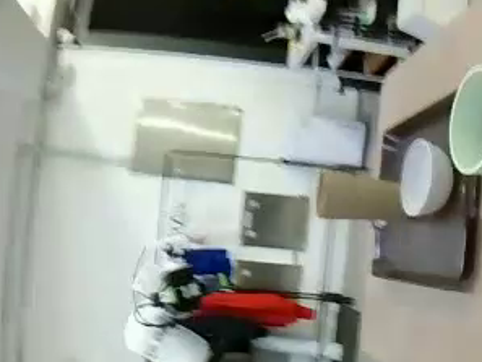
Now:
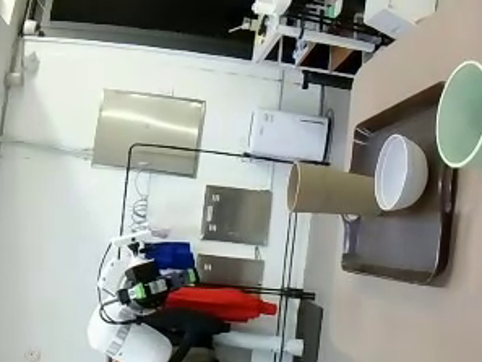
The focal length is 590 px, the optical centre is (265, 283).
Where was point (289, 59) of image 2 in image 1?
[325, 65]
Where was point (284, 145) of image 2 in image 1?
[322, 150]
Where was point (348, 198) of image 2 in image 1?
[375, 204]
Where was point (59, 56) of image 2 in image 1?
[96, 65]
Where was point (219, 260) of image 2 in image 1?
[258, 266]
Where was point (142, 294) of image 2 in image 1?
[173, 298]
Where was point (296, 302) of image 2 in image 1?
[334, 307]
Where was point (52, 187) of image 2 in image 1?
[91, 195]
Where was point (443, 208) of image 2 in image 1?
[468, 213]
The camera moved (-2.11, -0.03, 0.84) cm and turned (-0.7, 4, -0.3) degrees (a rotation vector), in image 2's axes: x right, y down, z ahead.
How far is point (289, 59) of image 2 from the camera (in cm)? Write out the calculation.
Match in image 1: (325, 65)
Lens distortion: too large to triangulate
Depth by eye ≈ 416.3 cm
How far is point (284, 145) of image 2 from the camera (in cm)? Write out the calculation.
Match in image 1: (322, 150)
Lens distortion: small
Without the rotation = (322, 150) rotated by (0.7, -4, 0.3) degrees = (281, 143)
Parallax in x = 281 - 284 = -3 px, too small to triangulate
Depth by eye ≈ 483.8 cm
